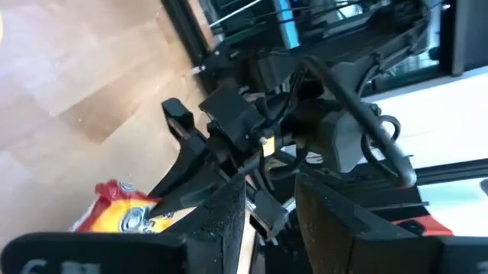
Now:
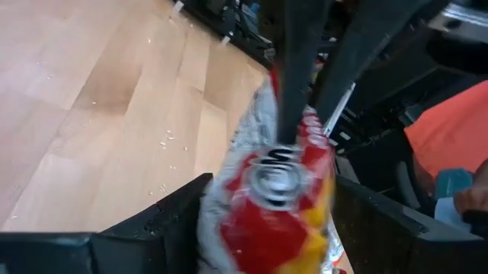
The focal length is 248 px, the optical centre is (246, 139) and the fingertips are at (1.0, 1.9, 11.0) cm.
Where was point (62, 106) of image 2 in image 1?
[50, 111]
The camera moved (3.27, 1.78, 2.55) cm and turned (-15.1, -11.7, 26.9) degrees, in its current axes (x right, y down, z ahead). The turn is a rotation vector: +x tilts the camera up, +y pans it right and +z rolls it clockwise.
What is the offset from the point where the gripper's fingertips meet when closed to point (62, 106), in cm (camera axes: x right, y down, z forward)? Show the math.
In image 1: (50, 111)
Lens distortion: small
With the camera's turn undone = (50, 111) rotated by (15.1, 11.7, -26.9) degrees = (111, 125)
Shift in x = 111 − 62 = 49 px
Pixels from centre = 111 − 246 = -135 px
Depth = (focal length × move right − pixels from centre × move ahead) / shift = (248 × 3.27 − (-135) × 2.55) / 49 = (810.96 − (-344.25)) / 49 = 1155.21 / 49 = 23.6 cm
Right of the camera ≈ -17.7 cm
Down from the camera ≈ -3.2 cm
From the fingertips = (right, down, depth) − fingertips = (-17.7, -3.2, 23.6) − (1.0, 1.9, 11.0) = (-18.7, -5.1, 12.6) cm
Between the fingers? no
